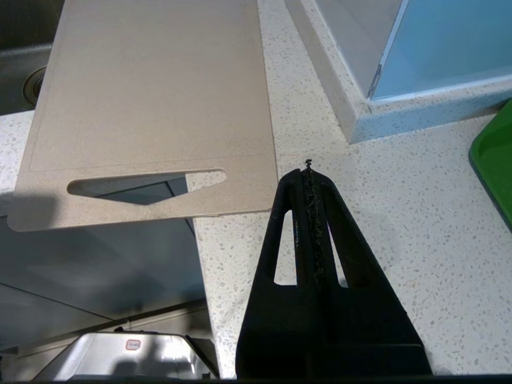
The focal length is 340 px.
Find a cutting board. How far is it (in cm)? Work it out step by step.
Location: (154, 107)
Opposite edges: (34, 116), (267, 98)
Size in the image = √((267 − 34)² + (116 − 98)²) = 234 px
Real size ≈ 25.1 cm
Distance = focal length × real size / size in the image = 340 × 25.1 / 234 = 36.5 cm
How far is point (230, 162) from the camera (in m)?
0.344
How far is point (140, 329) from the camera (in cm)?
102.9
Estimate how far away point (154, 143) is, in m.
0.351
